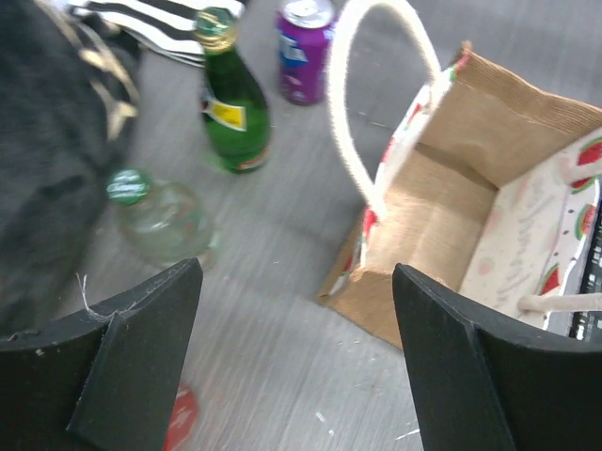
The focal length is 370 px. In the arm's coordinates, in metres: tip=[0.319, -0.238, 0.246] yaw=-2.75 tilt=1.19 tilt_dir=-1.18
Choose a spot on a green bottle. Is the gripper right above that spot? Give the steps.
Green bottle: pixel (235, 110)
Going straight down, the gripper lands at: (297, 315)
Offset right in the image ≈ -0.053 m
Offset up in the image ≈ 0.158 m
Image right, in the arm's axes = (cos(yaw), sin(yaw)) = (cos(-2.75), sin(-2.75)) = (-0.924, -0.382)
Image up, in the arm's axes = (-sin(yaw), cos(yaw)) = (0.382, -0.924)
Move = offset right · image right + offset up · image up = -0.053 · (-0.924, -0.382) + 0.158 · (0.382, -0.924) = (0.109, -0.126) m
Goal = tip + move = (0.319, -0.238) + (0.109, -0.126) = (0.428, -0.364) m
Distance to move = √(0.109² + (-0.126)²) = 0.167 m
Lined up (within 0.02 m)? 0.167 ≥ 0.02, so no
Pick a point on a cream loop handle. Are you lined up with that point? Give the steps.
Cream loop handle: pixel (345, 143)
Going straight down, the gripper lands at: (297, 315)
Offset right in the image ≈ 0.027 m
Offset up in the image ≈ 0.080 m
Image right, in the arm's axes = (cos(yaw), sin(yaw)) = (cos(-2.75), sin(-2.75)) = (-0.924, -0.382)
Image up, in the arm's axes = (-sin(yaw), cos(yaw)) = (0.382, -0.924)
Move = offset right · image right + offset up · image up = 0.027 · (-0.924, -0.382) + 0.080 · (0.382, -0.924) = (0.006, -0.084) m
Goal = tip + move = (0.319, -0.238) + (0.006, -0.084) = (0.325, -0.322) m
Distance to move = √(0.006² + (-0.084)²) = 0.084 m
Lined up (within 0.02 m)? 0.084 ≥ 0.02, so no
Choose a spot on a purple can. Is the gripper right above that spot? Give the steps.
Purple can: pixel (306, 21)
Going straight down, the gripper lands at: (297, 315)
Offset right in the image ≈ 0.007 m
Offset up in the image ≈ 0.257 m
Image right, in the arm's axes = (cos(yaw), sin(yaw)) = (cos(-2.75), sin(-2.75)) = (-0.924, -0.382)
Image up, in the arm's axes = (-sin(yaw), cos(yaw)) = (0.382, -0.924)
Move = offset right · image right + offset up · image up = 0.007 · (-0.924, -0.382) + 0.257 · (0.382, -0.924) = (0.092, -0.240) m
Goal = tip + move = (0.319, -0.238) + (0.092, -0.240) = (0.411, -0.478) m
Distance to move = √(0.092² + (-0.240)²) = 0.257 m
Lined up (within 0.02 m)? 0.257 ≥ 0.02, so no
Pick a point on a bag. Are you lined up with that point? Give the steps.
Bag: pixel (482, 197)
Going straight down, the gripper lands at: (297, 315)
Offset right in the image ≈ 0.208 m
Offset up in the image ≈ 0.131 m
Image right, in the arm's axes = (cos(yaw), sin(yaw)) = (cos(-2.75), sin(-2.75)) = (-0.924, -0.382)
Image up, in the arm's axes = (-sin(yaw), cos(yaw)) = (0.382, -0.924)
Move = offset right · image right + offset up · image up = 0.208 · (-0.924, -0.382) + 0.131 · (0.382, -0.924) = (-0.142, -0.201) m
Goal = tip + move = (0.319, -0.238) + (-0.142, -0.201) = (0.177, -0.439) m
Distance to move = √((-0.142)² + (-0.201)²) = 0.246 m
Lined up (within 0.02 m)? 0.246 ≥ 0.02, so no
